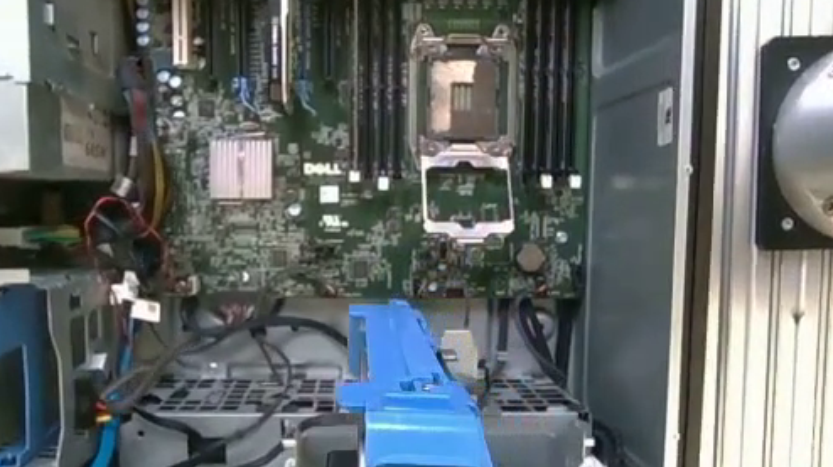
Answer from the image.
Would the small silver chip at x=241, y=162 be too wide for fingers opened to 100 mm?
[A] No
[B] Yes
A
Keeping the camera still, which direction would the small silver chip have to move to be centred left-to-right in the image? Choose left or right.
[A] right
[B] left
A
